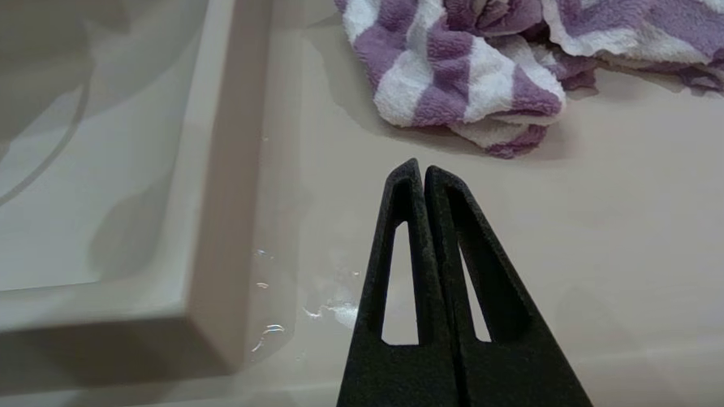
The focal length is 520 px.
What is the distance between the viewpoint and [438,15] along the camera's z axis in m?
0.258

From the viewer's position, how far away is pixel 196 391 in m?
0.218

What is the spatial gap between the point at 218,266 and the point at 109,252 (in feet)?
0.391

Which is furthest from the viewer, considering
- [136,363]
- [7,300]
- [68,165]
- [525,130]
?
[68,165]

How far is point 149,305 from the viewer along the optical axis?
0.592 ft

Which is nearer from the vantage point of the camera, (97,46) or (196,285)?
(196,285)

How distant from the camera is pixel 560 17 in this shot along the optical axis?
0.276 metres

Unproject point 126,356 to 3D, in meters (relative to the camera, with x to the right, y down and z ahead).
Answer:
(-0.089, 0.058, 0.202)

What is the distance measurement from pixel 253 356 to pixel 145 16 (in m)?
0.302

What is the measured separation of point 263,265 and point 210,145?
63 millimetres

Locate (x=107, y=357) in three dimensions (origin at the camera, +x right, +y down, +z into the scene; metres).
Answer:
(-0.097, 0.058, 0.202)

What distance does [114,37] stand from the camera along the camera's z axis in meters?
0.416

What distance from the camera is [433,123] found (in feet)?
0.886

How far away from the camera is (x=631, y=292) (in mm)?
222

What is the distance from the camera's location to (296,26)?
35.0 cm

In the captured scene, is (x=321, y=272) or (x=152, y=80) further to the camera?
(x=152, y=80)

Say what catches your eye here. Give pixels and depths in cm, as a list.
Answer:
- basin (29, 111): 40.6 cm
- towel (518, 21): 26.5 cm
- counter (678, 232): 23.6 cm

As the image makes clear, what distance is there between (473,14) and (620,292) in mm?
153
